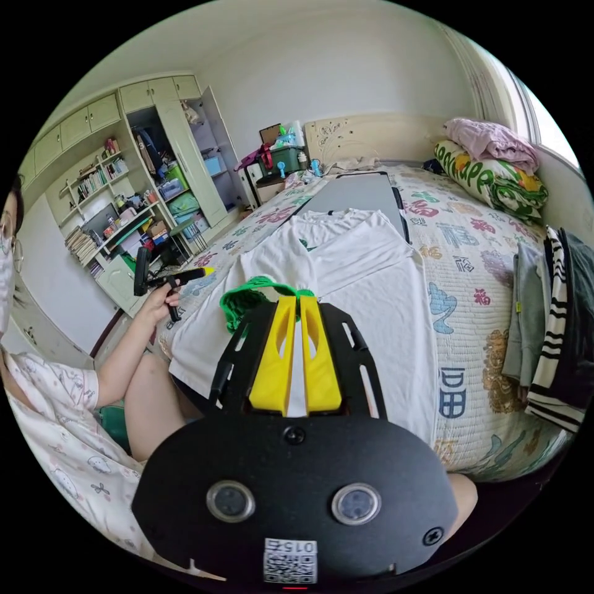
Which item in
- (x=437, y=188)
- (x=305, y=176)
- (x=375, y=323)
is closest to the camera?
(x=375, y=323)

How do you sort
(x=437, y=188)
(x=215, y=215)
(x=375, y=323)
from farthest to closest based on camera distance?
(x=215, y=215) → (x=437, y=188) → (x=375, y=323)

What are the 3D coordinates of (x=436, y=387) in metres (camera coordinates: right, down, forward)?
(0.398, 0.241, 0.371)

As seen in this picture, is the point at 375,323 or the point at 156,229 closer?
the point at 375,323

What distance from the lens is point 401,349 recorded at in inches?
18.61

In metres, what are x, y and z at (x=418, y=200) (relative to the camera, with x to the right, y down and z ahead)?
(1.127, -0.952, 1.227)

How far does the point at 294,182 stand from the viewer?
2844 millimetres

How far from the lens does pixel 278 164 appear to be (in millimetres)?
3231

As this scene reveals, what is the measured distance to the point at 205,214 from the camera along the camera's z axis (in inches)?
165.37

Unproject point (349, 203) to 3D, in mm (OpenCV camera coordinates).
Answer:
(465, -887, 1375)

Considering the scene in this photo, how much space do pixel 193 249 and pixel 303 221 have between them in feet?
13.448

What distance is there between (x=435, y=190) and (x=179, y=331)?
2.695m

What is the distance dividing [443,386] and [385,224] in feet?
3.034

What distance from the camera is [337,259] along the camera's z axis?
826 mm

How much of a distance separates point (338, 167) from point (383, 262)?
3155 mm

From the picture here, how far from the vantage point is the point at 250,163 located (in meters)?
3.427

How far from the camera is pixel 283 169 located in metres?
3.307

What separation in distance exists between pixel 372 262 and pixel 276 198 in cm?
210.3

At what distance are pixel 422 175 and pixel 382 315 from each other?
115.87 inches

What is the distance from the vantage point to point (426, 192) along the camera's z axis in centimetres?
133.7

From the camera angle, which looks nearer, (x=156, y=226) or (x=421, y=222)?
(x=421, y=222)

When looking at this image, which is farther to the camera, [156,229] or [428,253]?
[156,229]

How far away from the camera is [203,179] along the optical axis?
3.770 m
